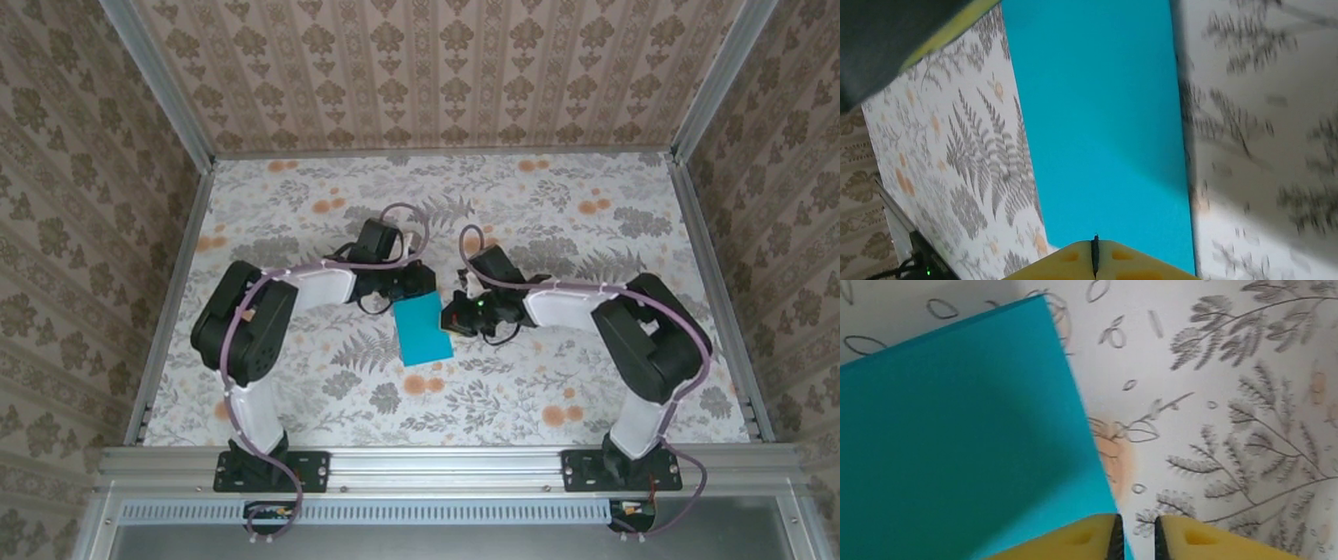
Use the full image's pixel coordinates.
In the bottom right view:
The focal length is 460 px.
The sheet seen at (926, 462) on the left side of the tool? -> yes
